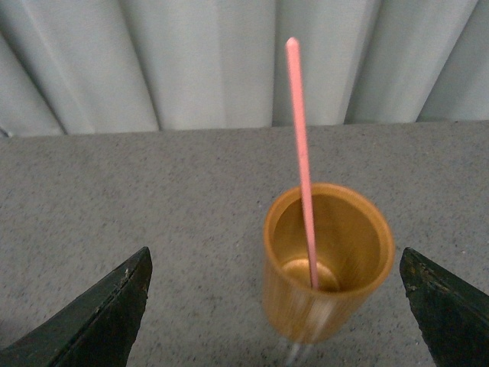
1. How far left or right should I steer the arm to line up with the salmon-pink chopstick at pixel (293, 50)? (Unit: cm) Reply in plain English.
The left-right offset of the salmon-pink chopstick at pixel (293, 50) with respect to the end effector is 1.9 centimetres to the right.
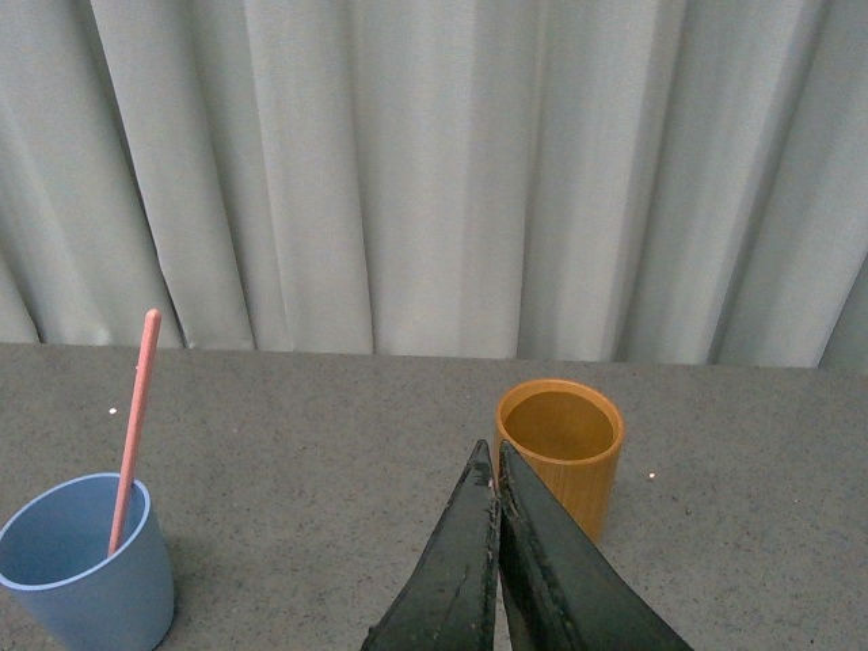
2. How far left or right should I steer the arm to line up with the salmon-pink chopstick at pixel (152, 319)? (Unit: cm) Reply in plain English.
The left-right offset of the salmon-pink chopstick at pixel (152, 319) with respect to the end effector is 14.4 centimetres to the left.
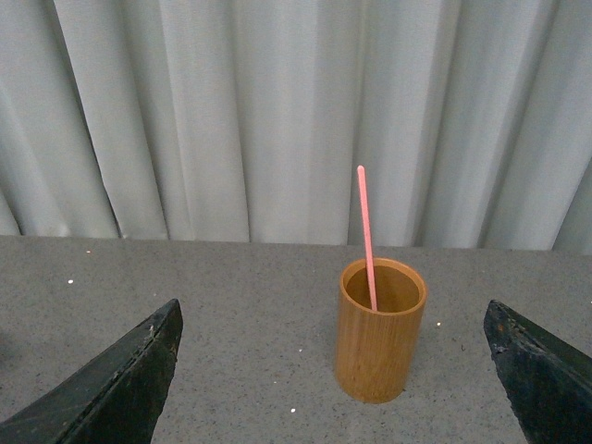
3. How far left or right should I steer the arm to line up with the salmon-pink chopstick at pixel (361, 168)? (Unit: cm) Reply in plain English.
The left-right offset of the salmon-pink chopstick at pixel (361, 168) with respect to the end effector is 5.6 centimetres to the right.
